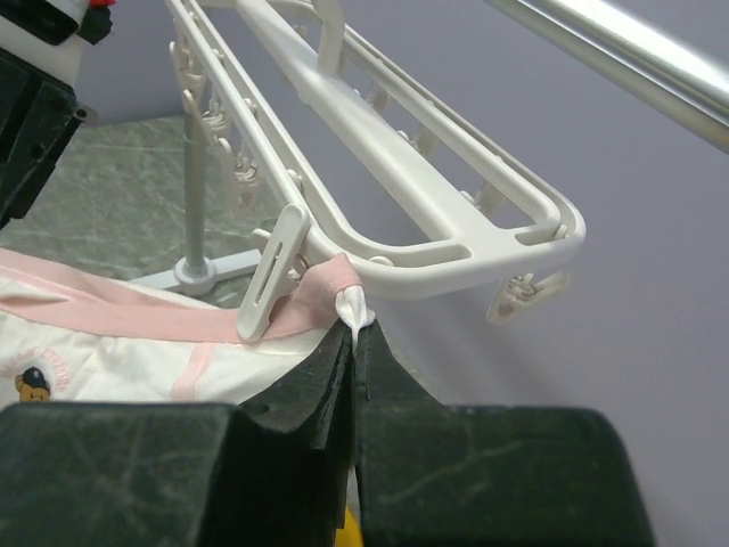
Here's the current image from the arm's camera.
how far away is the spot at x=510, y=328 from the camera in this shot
21.0 inches or so.
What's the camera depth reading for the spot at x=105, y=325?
It's roughly 8.0 inches from the lens.
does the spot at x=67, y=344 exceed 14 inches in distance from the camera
Nope
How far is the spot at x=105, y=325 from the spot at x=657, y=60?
9.7 inches
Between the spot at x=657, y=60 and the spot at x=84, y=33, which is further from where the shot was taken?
Farther: the spot at x=84, y=33
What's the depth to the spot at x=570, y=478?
It's roughly 1.2 inches from the lens.
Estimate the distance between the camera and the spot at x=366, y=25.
22.4 inches.
